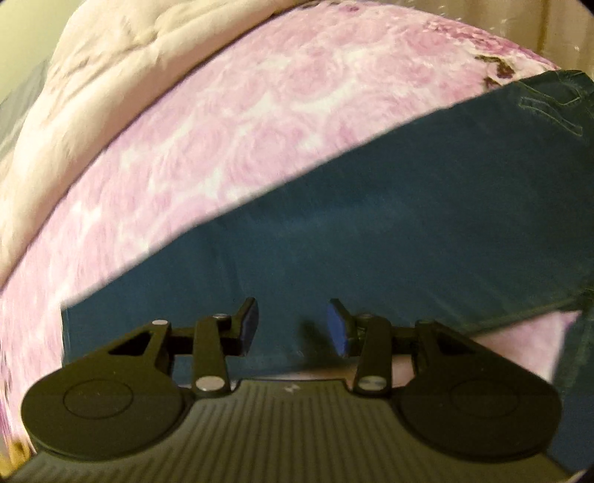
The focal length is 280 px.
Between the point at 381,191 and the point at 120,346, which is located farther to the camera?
the point at 381,191

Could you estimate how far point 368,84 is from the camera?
317mm

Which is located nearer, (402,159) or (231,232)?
(402,159)

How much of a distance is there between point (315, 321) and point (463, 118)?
0.257 metres

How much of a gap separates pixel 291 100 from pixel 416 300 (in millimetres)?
299

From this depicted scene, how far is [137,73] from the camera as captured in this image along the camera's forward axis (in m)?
0.452

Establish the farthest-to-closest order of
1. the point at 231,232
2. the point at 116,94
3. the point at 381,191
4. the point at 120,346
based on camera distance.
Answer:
the point at 116,94, the point at 231,232, the point at 381,191, the point at 120,346

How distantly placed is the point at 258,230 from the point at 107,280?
0.756 feet

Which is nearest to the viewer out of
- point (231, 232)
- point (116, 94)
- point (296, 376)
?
point (296, 376)

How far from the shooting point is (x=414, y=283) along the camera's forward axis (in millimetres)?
192

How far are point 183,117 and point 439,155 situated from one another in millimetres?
408

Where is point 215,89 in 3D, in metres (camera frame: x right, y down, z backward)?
(-0.137, -0.267, -0.440)

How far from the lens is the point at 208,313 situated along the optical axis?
0.796ft

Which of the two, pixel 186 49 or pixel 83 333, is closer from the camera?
pixel 83 333

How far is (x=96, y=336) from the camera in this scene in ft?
0.903

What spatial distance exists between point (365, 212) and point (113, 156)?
50.4 centimetres

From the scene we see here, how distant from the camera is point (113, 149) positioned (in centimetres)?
48.2

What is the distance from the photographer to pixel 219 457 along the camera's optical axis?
0.126ft

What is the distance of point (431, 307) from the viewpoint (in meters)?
0.180

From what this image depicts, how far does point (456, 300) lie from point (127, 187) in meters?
0.462

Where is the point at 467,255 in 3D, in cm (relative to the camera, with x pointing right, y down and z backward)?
(13.6, 1.4, -18.3)

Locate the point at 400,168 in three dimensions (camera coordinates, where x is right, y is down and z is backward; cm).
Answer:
(10.2, -6.4, -24.1)

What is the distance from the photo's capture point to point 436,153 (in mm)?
232
